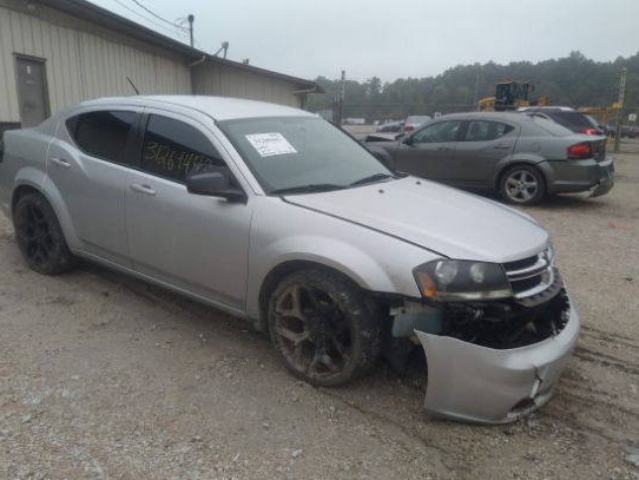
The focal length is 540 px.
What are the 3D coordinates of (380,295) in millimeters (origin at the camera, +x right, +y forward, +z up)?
(306, 2702, -279)

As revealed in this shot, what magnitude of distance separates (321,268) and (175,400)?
3.54ft

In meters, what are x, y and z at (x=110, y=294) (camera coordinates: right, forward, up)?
(-1.71, 4.40, -0.44)

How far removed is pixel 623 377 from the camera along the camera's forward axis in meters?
3.25

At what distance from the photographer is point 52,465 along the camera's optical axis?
2.38 meters

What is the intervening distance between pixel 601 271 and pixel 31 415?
16.4 feet

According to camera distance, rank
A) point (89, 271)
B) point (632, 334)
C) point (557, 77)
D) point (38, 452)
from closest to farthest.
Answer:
point (38, 452), point (632, 334), point (89, 271), point (557, 77)

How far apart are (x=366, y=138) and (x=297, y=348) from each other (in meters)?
7.59

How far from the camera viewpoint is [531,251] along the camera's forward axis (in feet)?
9.45

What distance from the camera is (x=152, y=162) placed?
3751 mm

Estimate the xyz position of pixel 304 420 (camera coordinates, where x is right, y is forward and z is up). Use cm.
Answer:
(-8, 278, -94)

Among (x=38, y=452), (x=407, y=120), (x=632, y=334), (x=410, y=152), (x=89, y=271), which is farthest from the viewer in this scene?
(x=407, y=120)

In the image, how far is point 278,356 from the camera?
344 centimetres

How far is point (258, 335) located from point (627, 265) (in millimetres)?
4018

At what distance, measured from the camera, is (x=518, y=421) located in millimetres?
2775

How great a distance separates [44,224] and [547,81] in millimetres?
54187

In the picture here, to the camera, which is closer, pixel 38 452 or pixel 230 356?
pixel 38 452

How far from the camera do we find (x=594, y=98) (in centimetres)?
4734

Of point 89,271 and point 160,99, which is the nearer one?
point 160,99

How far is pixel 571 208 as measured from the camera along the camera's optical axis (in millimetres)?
8646

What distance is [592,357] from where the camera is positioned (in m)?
3.50

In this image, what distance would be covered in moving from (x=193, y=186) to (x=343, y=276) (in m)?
1.03

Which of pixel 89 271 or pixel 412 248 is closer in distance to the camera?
pixel 412 248
